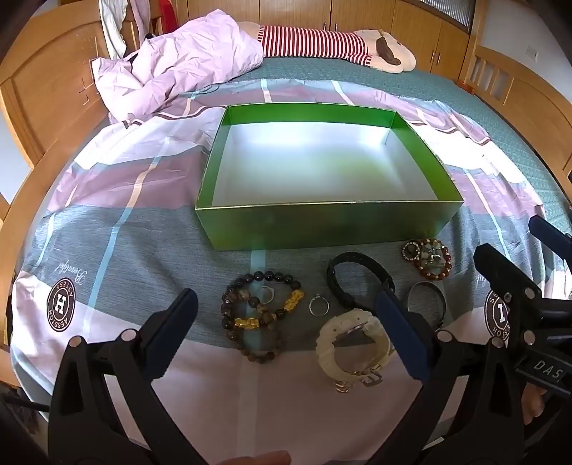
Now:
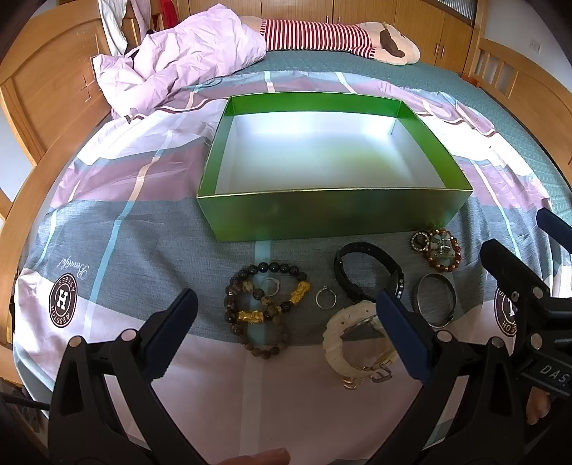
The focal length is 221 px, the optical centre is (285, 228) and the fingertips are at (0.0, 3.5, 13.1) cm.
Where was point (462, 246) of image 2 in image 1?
[452, 255]
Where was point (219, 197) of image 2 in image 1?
[217, 209]
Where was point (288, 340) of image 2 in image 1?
[282, 346]
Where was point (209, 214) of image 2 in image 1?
[206, 223]
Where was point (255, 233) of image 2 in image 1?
[251, 242]
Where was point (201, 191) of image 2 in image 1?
[199, 202]
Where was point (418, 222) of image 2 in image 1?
[409, 232]
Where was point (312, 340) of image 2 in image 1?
[306, 345]
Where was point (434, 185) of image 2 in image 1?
[426, 197]
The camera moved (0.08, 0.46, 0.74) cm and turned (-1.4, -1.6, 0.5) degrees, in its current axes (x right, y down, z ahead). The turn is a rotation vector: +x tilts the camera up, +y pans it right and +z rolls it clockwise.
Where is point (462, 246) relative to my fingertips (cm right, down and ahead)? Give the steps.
Match in image 1: (452, 255)
Lens distortion: too large to triangulate
Estimated depth: about 21.4 cm
Right of the camera: about 22.6 cm
Down from the camera: about 2.4 cm
Offset = (right, down, depth) - fingertips = (22.6, 2.4, 21.4) - (0.0, 3.5, 13.1) = (22.6, -1.1, 8.3) cm
Between the fingers? no
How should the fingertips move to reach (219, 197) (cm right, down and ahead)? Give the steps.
Match in image 1: (217, 209)
Lens distortion: small
Corrected for the turn = (217, 209) rotated by (1.4, 1.6, -0.5) degrees = (223, 204)
Shift in y = 204 - 197 = 7 px, too small to triangulate
Estimated depth: about 16.7 cm
Right of the camera: about -5.2 cm
Down from the camera: about -2.4 cm
Offset = (right, down, depth) - fingertips = (-5.2, -2.4, 16.7) - (0.0, 3.5, 13.1) = (-5.2, -5.9, 3.6) cm
Between the fingers? no
